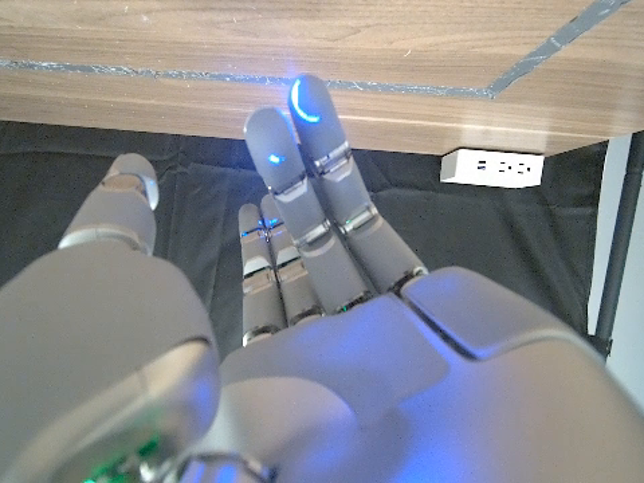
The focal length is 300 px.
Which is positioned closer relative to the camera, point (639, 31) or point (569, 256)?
point (639, 31)

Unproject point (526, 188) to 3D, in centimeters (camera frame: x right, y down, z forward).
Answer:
(36.3, -8.6, 57.0)

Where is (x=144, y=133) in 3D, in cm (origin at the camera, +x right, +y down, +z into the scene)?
(-35.8, -19.8, 57.9)

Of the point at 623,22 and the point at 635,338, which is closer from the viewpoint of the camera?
the point at 623,22

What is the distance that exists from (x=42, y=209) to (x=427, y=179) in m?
0.78

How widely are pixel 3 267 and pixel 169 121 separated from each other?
0.49 m

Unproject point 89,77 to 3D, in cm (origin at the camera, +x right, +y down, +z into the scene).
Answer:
(-27.6, -17.8, 33.8)

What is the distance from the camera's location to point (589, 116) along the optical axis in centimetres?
35.6

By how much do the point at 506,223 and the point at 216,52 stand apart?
1.782 feet

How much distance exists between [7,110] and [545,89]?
2.592 feet

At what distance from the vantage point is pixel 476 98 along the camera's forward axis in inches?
13.08

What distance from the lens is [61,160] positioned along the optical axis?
1.900 ft

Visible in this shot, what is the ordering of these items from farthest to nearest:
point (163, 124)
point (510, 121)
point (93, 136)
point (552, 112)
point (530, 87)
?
point (93, 136), point (163, 124), point (510, 121), point (552, 112), point (530, 87)

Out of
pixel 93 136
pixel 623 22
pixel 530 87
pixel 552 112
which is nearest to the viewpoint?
pixel 623 22

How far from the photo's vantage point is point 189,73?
0.31 m

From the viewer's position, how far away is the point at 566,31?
218 mm

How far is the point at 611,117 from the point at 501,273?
280 millimetres

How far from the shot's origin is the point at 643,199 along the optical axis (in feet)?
1.61

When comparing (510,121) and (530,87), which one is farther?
(510,121)

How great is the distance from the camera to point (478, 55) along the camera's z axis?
253 mm

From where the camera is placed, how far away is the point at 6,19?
23.8cm

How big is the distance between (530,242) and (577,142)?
0.17 meters

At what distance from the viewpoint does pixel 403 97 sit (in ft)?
1.12
